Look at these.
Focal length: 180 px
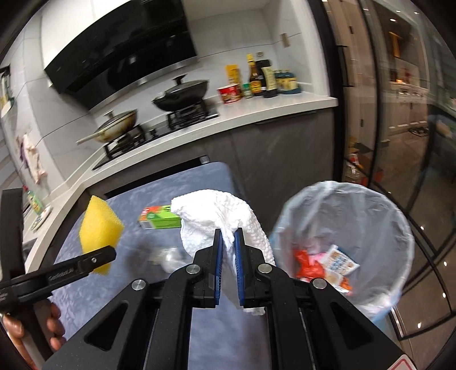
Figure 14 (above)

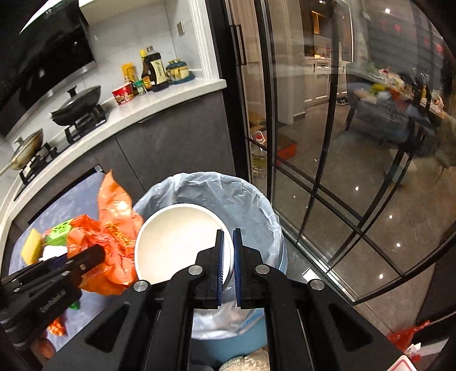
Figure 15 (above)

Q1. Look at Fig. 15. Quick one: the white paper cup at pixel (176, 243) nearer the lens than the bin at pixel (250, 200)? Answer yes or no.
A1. yes

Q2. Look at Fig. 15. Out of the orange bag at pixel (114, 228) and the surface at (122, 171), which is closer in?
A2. the orange bag at pixel (114, 228)

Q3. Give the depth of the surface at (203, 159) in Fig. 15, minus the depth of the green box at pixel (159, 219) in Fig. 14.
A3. 0.557 metres

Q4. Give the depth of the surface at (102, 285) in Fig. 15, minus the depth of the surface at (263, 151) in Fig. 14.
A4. -0.637 metres

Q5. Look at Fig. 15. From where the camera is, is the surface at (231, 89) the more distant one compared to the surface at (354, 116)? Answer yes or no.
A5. yes

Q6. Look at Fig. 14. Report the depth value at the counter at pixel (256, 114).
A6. 0.645 metres

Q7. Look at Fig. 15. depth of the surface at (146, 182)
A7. 0.780 metres

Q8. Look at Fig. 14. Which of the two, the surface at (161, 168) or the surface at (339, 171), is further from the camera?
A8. the surface at (339, 171)

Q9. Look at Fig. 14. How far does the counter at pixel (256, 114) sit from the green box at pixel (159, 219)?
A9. 0.537 metres

